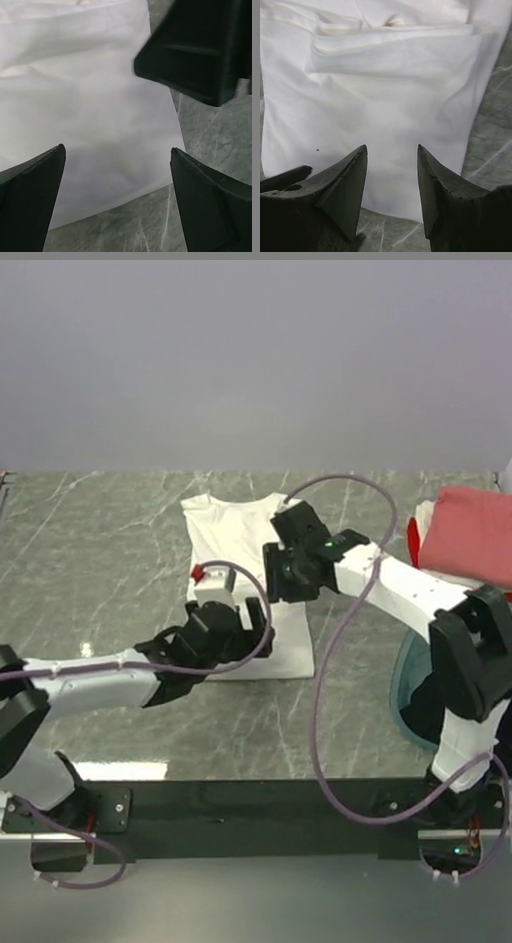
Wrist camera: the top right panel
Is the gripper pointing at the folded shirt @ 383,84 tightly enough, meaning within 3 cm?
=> Yes
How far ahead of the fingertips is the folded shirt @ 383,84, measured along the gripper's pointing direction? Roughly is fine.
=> 9 cm.
